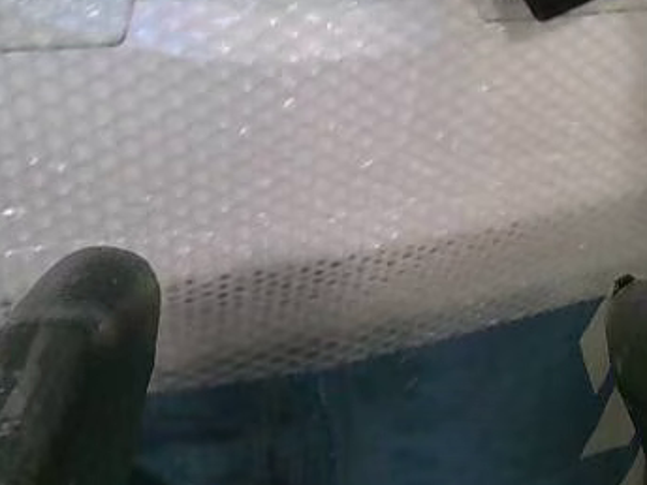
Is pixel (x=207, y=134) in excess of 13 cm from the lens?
yes

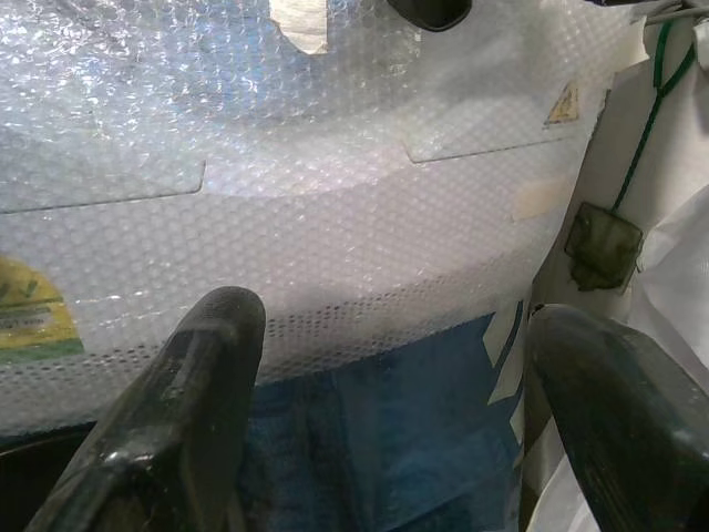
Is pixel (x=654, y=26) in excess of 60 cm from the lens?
no

